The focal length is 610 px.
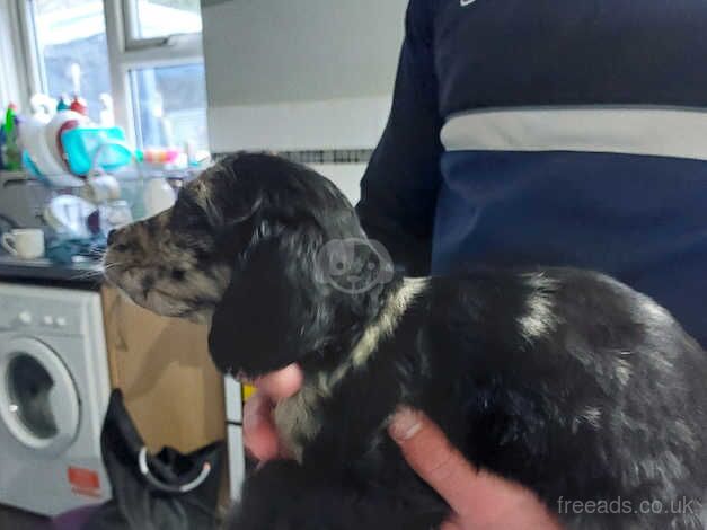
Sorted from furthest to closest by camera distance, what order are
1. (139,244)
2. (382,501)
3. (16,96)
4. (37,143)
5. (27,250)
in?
(16,96) > (37,143) > (27,250) > (139,244) > (382,501)

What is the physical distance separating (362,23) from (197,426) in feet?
5.18

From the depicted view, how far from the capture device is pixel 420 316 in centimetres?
74

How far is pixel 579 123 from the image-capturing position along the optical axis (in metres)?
0.69

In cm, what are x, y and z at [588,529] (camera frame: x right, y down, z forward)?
(24, 27, 63)

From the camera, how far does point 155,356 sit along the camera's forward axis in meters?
2.22

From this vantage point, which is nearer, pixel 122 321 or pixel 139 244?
pixel 139 244

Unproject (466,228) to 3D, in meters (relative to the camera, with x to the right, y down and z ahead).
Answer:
(0.15, -0.05, 0.82)

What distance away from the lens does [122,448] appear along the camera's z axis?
1.95 meters

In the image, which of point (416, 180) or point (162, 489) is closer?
point (416, 180)

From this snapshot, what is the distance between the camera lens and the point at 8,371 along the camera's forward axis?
7.89 feet

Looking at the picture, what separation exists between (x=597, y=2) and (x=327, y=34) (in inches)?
66.6

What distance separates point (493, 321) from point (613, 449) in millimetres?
178

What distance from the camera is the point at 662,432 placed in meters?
0.64

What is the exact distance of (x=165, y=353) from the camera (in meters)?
2.22

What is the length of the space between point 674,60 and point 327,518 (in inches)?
24.7

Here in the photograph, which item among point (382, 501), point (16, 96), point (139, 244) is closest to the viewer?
point (382, 501)

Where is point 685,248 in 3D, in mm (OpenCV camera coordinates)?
(348, -17, 642)

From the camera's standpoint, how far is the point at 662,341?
2.14 ft

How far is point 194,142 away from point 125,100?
59 centimetres

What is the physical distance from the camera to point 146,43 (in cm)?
311

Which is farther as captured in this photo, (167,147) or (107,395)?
(167,147)

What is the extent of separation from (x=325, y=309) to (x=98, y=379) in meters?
1.73
